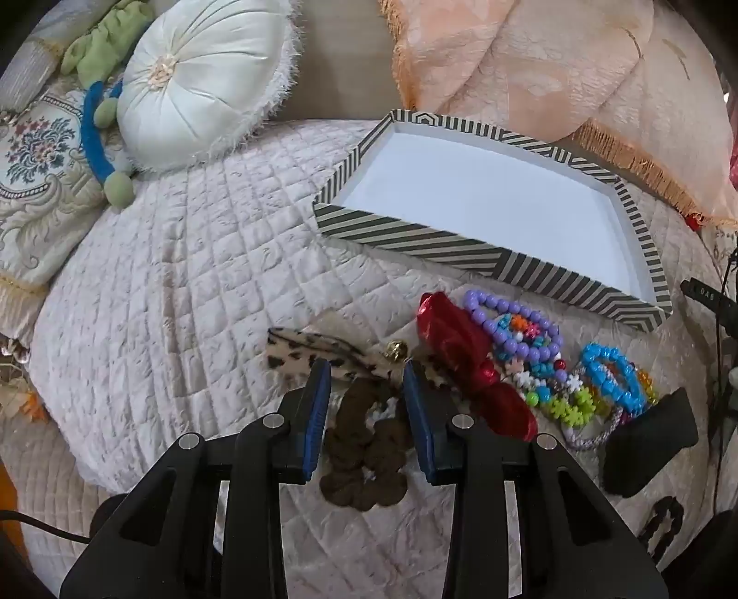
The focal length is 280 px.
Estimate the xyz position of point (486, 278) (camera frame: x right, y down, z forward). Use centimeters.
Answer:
(9.4, -1.8, 20.6)

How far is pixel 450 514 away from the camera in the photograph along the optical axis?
4.69 inches

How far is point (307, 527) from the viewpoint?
0.394ft

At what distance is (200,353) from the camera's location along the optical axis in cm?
18.3

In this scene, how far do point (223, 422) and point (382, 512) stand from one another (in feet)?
0.36

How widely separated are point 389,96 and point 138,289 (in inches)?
18.03

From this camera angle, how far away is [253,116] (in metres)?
0.32

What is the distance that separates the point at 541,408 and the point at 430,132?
0.34 metres

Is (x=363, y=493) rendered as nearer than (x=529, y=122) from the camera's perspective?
Yes

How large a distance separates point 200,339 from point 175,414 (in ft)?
0.20

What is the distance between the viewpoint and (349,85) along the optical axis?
0.39 m

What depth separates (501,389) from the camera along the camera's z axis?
11.5 cm

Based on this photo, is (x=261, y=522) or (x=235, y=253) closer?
(x=261, y=522)

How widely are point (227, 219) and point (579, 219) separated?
38.4 cm

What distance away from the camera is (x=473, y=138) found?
1.001 feet

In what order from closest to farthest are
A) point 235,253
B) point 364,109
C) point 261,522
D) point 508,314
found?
1. point 261,522
2. point 508,314
3. point 235,253
4. point 364,109

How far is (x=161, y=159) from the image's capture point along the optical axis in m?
0.33

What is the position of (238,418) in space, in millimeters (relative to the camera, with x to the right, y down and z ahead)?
(-79, 73, 156)

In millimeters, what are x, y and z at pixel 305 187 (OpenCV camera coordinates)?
(-66, -127, 291)

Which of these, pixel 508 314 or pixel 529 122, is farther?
pixel 529 122

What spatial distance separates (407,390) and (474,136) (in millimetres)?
340

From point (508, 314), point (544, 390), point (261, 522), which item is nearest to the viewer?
point (261, 522)

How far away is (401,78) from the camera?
0.31 meters
